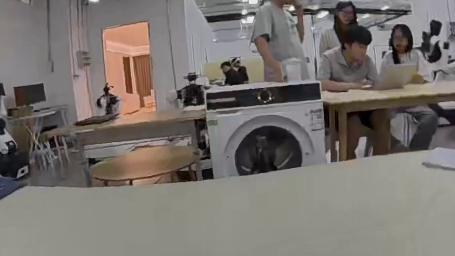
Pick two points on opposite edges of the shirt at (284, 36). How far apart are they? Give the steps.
Real size ~ 43.5 cm
Edges: (255, 14), (303, 52)
Apparent size = sqrt((303 - 255)**2 + (52 - 14)**2) = 61 px
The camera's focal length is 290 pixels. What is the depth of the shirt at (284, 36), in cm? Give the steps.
Distance = focal length * real size / apparent size = 290 * 43.5 / 61 = 206.8 cm
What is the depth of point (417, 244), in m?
0.463
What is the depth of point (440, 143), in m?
3.063
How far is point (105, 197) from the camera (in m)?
0.869
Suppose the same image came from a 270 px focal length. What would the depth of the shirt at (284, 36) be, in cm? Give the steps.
Distance = focal length * real size / apparent size = 270 * 43.5 / 61 = 192.5 cm
